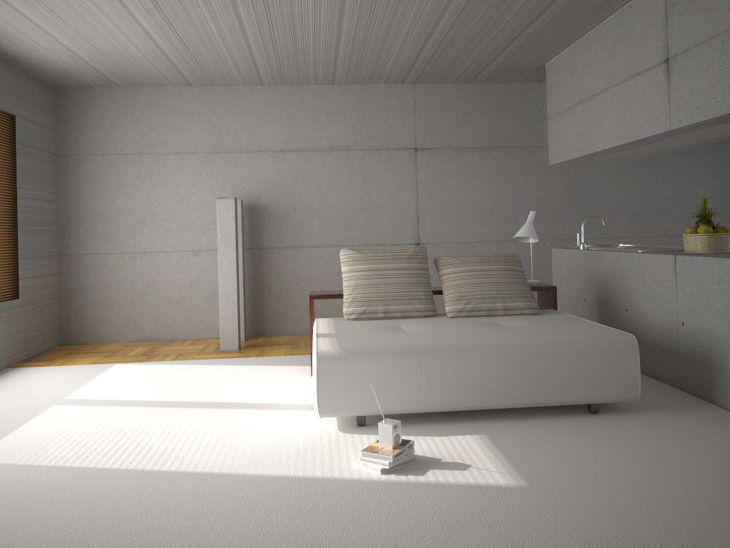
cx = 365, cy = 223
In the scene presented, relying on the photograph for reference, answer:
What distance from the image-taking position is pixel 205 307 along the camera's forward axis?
309 inches

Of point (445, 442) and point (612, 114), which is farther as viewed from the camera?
point (612, 114)

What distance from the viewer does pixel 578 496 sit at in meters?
2.93

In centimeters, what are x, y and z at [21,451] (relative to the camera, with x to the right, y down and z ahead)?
(-206, 137, 378)

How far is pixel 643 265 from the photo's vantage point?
17.3 feet

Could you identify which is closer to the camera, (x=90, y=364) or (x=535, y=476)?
(x=535, y=476)

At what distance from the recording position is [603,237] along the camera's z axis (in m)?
8.26

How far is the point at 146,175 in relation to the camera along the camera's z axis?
7.81 metres

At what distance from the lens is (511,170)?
8.18m

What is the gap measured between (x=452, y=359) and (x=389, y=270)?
1513mm

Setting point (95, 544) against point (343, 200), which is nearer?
point (95, 544)

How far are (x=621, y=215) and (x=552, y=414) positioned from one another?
15.7ft

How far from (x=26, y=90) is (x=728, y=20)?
673 centimetres

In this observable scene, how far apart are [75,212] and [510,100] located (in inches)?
222

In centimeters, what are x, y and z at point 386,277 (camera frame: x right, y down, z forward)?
(19, 47, 539)

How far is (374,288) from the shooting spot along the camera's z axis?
17.5 feet

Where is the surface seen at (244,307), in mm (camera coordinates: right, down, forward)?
(-1449, 1002, 7555)

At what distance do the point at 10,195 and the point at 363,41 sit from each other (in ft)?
13.3

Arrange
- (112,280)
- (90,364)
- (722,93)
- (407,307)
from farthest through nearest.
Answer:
1. (112,280)
2. (90,364)
3. (407,307)
4. (722,93)

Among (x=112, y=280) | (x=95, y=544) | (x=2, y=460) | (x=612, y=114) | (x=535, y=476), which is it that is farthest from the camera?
(x=112, y=280)

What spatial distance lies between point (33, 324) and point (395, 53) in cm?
493

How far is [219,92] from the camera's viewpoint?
25.9 feet

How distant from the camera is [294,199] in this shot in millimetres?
7953
